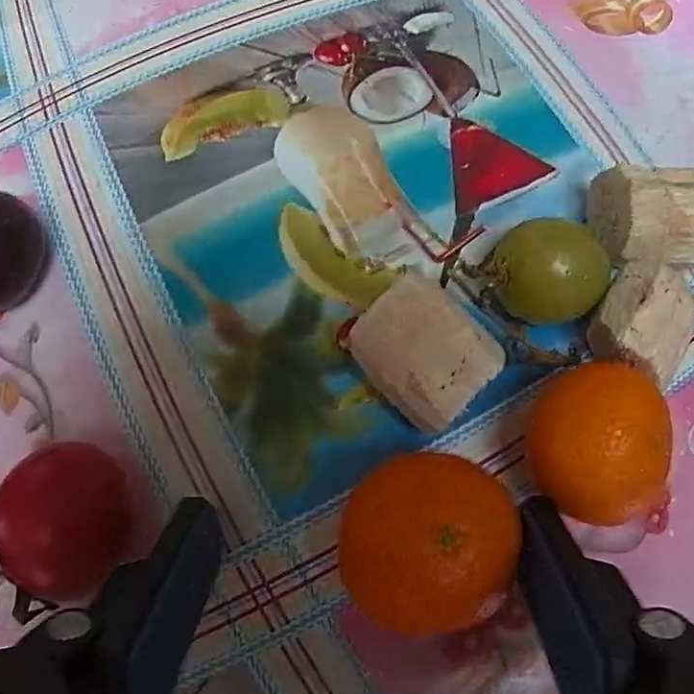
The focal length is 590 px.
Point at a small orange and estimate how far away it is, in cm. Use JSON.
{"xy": [428, 528], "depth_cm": 10.0}
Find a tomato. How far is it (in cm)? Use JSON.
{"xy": [59, 514], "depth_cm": 9.8}
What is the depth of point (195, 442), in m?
0.128
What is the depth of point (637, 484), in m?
0.107
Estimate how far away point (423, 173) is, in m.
0.152
